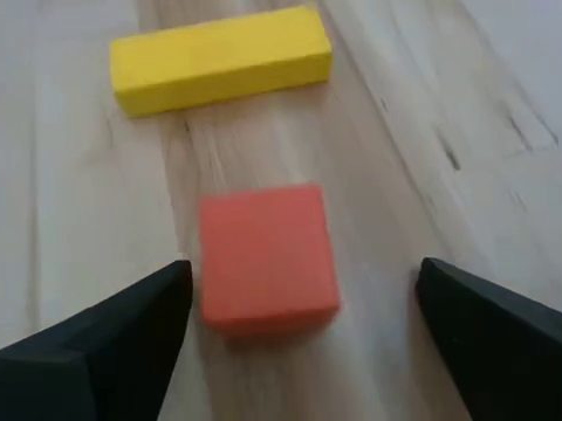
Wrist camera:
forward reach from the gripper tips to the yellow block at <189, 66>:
4.0 centimetres
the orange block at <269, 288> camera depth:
8.6 centimetres
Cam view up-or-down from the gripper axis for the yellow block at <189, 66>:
up
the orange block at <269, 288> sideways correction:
left by 1.1 centimetres
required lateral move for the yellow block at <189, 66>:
left
